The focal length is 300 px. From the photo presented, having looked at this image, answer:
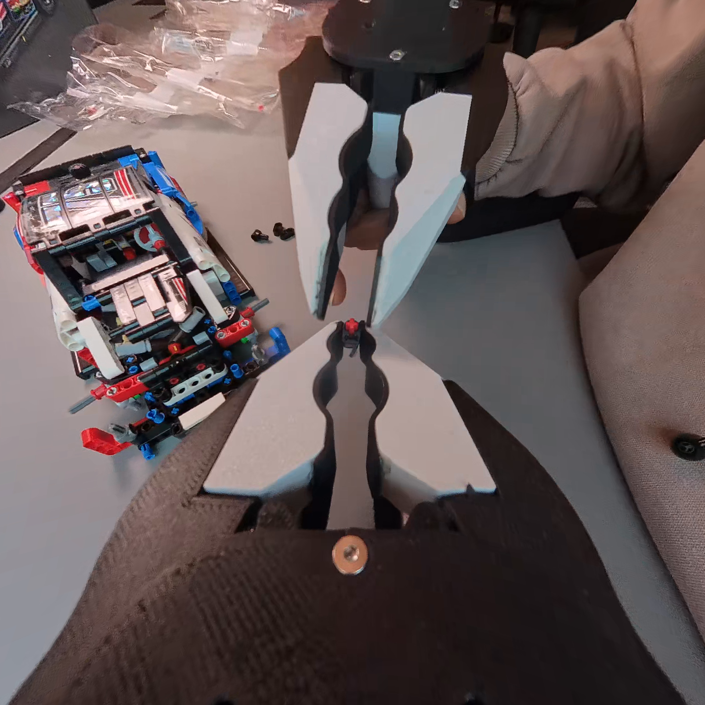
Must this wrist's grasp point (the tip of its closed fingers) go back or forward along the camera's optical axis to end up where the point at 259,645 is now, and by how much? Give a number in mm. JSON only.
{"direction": "back", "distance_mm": 112}

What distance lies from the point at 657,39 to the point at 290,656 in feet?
1.206

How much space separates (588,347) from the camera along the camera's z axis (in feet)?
0.643

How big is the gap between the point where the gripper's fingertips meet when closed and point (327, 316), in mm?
76

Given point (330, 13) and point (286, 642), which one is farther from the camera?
point (330, 13)

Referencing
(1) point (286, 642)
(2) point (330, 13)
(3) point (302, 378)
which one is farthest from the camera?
(2) point (330, 13)

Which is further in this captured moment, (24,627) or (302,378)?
(24,627)

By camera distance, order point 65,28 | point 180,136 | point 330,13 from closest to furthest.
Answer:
point 330,13 → point 180,136 → point 65,28

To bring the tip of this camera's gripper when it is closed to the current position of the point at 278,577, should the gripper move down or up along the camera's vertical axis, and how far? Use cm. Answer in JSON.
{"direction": "down", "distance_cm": 5.1}

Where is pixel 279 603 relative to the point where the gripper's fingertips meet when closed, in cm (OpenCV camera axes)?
(-1.1, 5.2, -10.8)

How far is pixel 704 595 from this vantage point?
0.125 metres

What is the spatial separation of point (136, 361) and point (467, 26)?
0.770 feet

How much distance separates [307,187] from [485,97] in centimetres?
8.1

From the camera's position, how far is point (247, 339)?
195 millimetres

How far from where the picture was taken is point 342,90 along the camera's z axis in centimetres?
12.4

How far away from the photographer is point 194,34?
36.7cm

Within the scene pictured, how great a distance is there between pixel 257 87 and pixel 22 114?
12.90 inches

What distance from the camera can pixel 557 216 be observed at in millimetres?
272

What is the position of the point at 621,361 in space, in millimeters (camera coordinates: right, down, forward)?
(158, 6, 174)

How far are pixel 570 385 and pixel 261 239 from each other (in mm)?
268

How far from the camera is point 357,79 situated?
0.127 meters

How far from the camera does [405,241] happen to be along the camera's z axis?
102 mm

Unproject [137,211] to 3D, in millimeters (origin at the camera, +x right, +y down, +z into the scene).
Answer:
(-135, -89, 186)

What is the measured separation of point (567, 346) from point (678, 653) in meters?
0.155

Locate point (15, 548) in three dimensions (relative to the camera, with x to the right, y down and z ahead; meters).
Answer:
(-0.171, 0.099, 0.150)

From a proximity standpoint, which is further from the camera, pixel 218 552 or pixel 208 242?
pixel 208 242

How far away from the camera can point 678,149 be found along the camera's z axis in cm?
21.8
